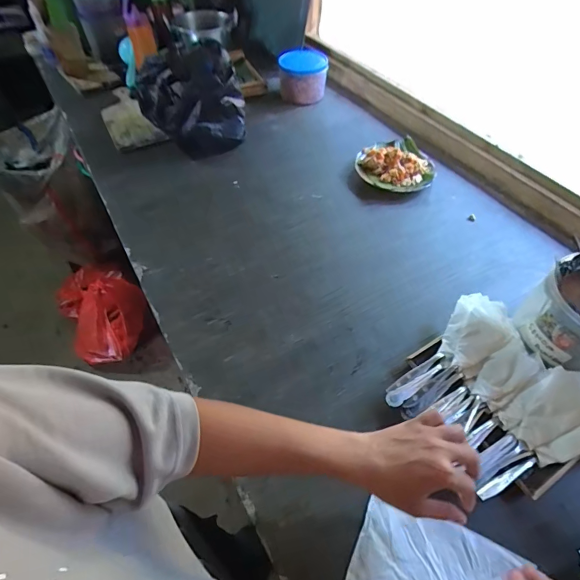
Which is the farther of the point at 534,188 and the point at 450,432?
the point at 534,188

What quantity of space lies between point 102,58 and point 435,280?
1622 millimetres

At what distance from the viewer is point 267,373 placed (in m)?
0.568

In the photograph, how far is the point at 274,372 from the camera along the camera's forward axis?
22.35 inches

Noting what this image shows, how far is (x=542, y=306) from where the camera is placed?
53.8 centimetres

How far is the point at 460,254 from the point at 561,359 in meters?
0.270

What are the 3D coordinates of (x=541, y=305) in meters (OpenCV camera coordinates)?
(0.370, 0.022, 0.541)

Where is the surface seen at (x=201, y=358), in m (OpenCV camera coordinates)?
(-0.140, 0.108, 0.581)

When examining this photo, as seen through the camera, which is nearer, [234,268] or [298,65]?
[234,268]

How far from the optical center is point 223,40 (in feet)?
4.187

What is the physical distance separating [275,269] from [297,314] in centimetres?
10.2

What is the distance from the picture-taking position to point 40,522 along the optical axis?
0.820ft

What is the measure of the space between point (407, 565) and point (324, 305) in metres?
0.375

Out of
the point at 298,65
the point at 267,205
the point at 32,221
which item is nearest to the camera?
the point at 267,205

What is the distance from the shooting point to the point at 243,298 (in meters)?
0.649

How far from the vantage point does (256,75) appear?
1.337 metres

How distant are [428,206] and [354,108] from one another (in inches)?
18.01

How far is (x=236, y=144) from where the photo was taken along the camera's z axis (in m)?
0.952

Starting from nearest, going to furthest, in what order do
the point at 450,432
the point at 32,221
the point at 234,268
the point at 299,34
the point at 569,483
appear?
the point at 450,432
the point at 569,483
the point at 234,268
the point at 299,34
the point at 32,221

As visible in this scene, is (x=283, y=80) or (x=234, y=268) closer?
(x=234, y=268)

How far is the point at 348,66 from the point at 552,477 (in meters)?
1.074

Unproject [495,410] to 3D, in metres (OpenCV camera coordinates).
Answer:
(0.289, 0.169, 0.517)

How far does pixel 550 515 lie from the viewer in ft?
1.539
